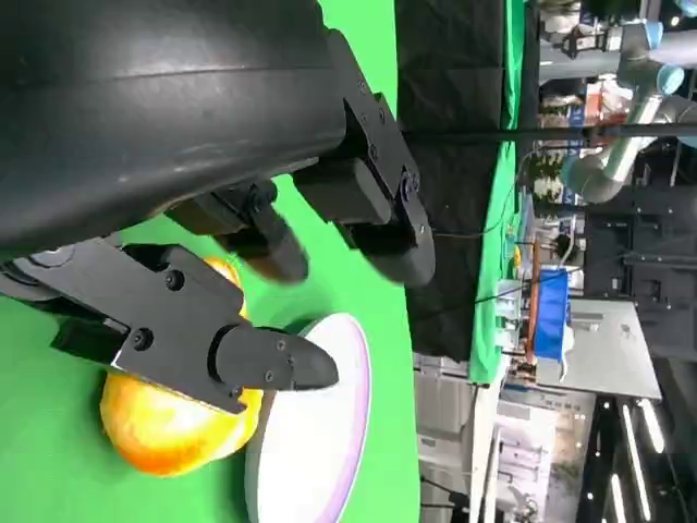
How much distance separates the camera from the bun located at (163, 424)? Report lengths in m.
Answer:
0.180 metres.
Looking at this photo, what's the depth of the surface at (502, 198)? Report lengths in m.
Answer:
Approximately 1.008 metres.
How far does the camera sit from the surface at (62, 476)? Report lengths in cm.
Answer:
About 17.6 centimetres.
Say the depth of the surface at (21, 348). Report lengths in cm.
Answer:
It's roughly 15.9 centimetres from the lens.
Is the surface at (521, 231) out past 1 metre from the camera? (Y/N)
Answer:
Y
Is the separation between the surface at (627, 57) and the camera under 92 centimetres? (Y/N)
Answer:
N
